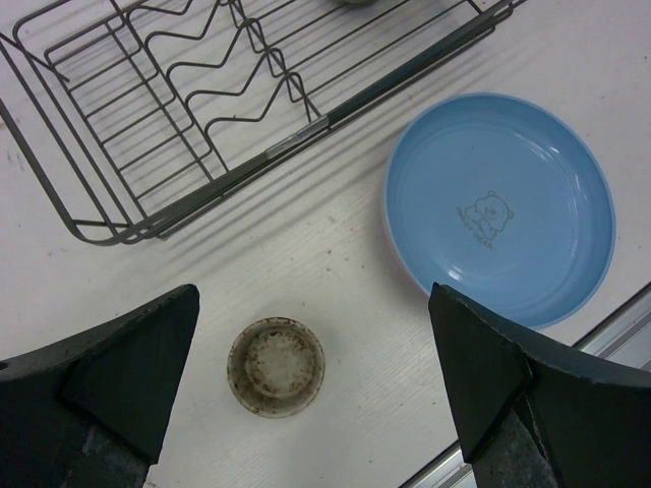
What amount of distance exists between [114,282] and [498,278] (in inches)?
12.74

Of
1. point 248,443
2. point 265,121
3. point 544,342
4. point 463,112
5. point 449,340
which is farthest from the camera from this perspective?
point 265,121

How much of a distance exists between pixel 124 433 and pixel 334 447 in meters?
0.252

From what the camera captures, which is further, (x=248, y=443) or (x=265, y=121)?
(x=265, y=121)

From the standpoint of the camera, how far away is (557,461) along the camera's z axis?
0.073m

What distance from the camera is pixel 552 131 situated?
342 millimetres

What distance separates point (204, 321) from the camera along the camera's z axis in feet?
1.089

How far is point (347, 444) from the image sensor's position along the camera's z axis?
0.319 m

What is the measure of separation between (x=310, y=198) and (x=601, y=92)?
1.016ft

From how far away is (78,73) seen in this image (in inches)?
14.49

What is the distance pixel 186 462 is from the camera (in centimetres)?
31.2

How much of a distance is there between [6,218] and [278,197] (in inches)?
9.31

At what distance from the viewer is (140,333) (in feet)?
0.354

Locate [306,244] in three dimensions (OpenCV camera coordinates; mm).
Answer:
(-22, -2, 348)

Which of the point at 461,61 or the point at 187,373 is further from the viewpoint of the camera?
the point at 461,61

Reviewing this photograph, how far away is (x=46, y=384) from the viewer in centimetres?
7.3

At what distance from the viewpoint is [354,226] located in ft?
1.157

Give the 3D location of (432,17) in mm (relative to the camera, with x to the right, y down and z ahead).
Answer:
(101, -231, 395)

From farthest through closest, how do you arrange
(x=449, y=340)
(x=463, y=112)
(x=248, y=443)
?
(x=463, y=112)
(x=248, y=443)
(x=449, y=340)

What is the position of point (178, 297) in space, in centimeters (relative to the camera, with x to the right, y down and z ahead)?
(-5.2, 1.7, 13.3)

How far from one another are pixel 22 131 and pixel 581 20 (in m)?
0.555

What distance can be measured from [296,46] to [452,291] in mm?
334
